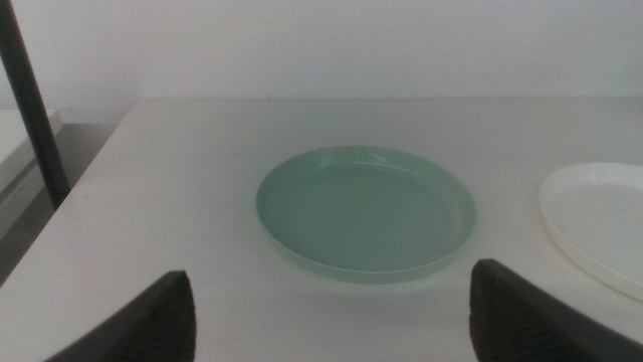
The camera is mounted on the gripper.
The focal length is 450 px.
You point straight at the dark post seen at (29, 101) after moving 24.0 centimetres to the left and 0.0 centimetres up.
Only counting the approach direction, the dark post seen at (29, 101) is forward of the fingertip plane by 27.0 centimetres.
